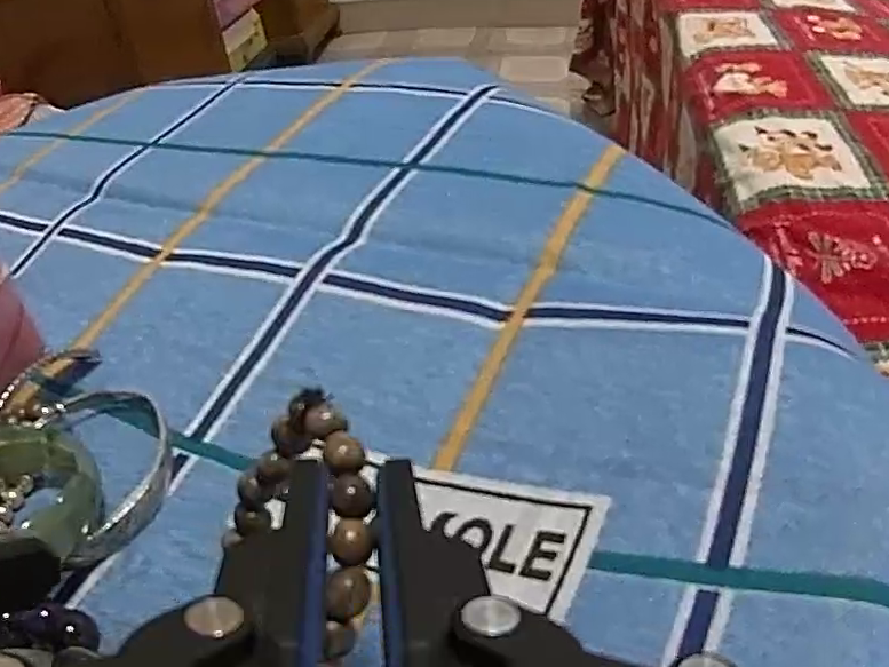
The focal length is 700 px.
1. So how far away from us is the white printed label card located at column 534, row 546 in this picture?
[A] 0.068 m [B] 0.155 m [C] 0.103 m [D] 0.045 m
[B]
